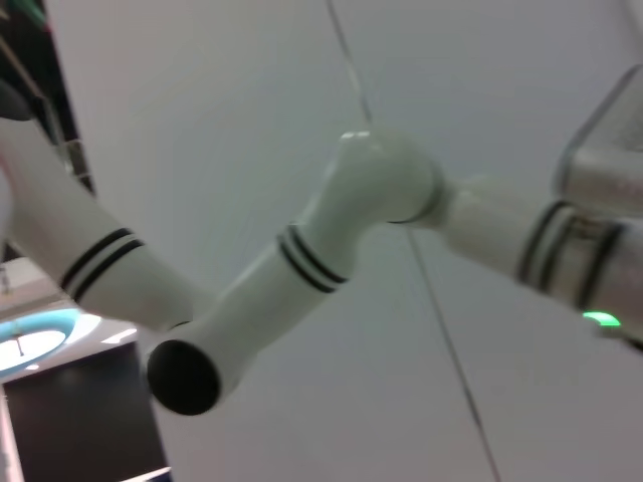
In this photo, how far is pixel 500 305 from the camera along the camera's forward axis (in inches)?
31.90

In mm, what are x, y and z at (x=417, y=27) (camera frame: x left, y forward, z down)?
(-125, 858, -302)

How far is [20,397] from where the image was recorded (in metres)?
2.948

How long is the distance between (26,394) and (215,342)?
9.523 ft

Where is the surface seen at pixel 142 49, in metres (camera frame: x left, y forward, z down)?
(0.263, 0.866, -0.273)

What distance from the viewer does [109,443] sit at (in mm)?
2936

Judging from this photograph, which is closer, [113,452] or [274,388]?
[274,388]

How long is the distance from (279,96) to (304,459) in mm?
488

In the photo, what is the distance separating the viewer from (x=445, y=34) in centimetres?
85.7

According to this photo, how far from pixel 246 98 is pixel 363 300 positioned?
1.064 ft

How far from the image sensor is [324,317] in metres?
0.810

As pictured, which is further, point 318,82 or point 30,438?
point 30,438

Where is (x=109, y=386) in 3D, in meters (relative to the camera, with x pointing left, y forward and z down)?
(1.038, 2.904, 0.681)

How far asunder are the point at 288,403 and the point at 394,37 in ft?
1.710

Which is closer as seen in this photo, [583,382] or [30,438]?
[583,382]

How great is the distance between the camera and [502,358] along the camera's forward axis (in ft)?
2.625

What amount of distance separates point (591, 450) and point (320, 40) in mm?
652

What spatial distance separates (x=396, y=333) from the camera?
806mm

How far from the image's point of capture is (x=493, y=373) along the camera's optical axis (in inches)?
31.40

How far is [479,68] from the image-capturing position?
0.852 meters

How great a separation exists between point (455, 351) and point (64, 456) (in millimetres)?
2743
